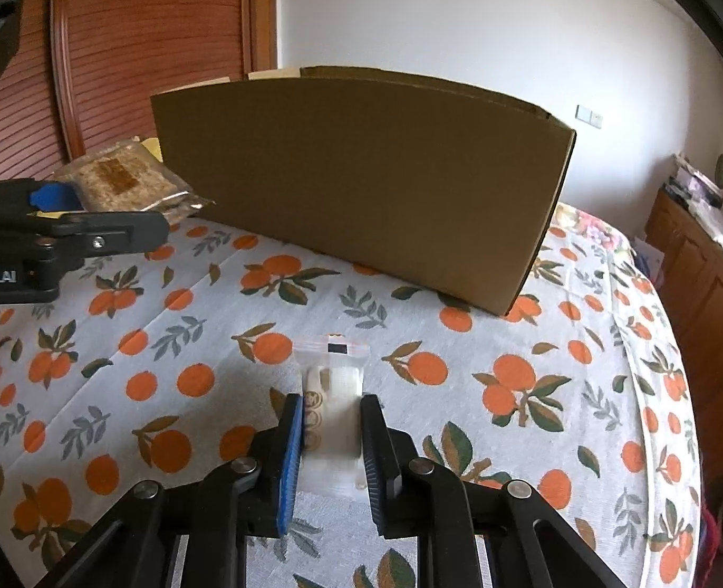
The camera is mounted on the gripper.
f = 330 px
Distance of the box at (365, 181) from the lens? In camera coordinates, the box at (365, 181) has a depth of 17.9 cm.
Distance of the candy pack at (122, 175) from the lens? In camera coordinates, the candy pack at (122, 175) has a depth of 12.7 cm.
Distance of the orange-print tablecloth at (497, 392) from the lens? In camera coordinates, the orange-print tablecloth at (497, 392) has a depth of 15.3 cm.
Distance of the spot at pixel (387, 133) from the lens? In camera coordinates, the spot at pixel (387, 133) has a depth of 15.5 cm.
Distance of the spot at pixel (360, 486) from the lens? In camera coordinates, the spot at pixel (360, 486) has a depth of 10.2 cm.
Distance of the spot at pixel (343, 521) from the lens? In camera coordinates, the spot at pixel (343, 521) has a depth of 10.2 cm.
